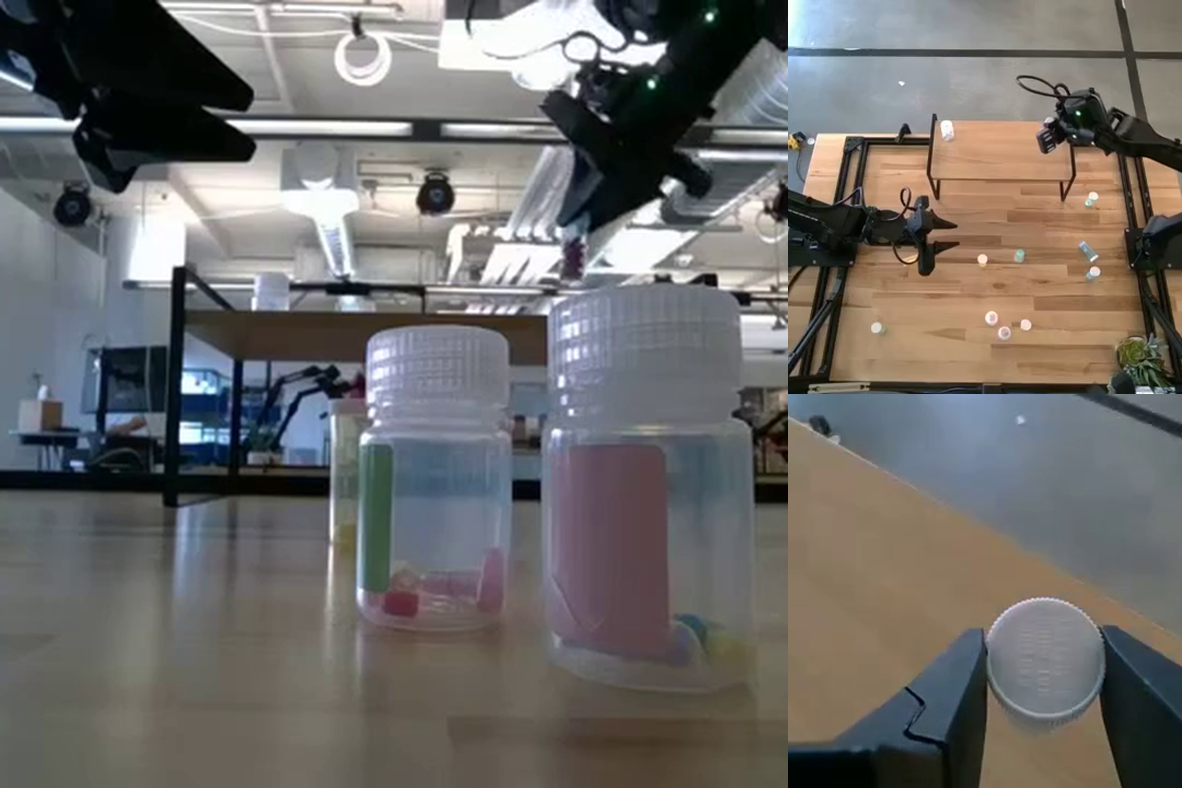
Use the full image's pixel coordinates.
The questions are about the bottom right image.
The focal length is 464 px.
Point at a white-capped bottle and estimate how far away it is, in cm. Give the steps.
Pixel: (1044, 657)
Edge pixels: (1042, 597), (1049, 724)
Apparent size = sqrt((1049 - 1042)^2 + (724 - 597)^2) = 127 px
Actual size ≈ 2.7 cm
Depth = focal length * actual size / apparent size = 464 * 2.7 / 127 = 9.9 cm
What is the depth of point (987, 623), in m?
0.237
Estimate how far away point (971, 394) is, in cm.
187.1
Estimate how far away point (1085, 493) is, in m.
1.578
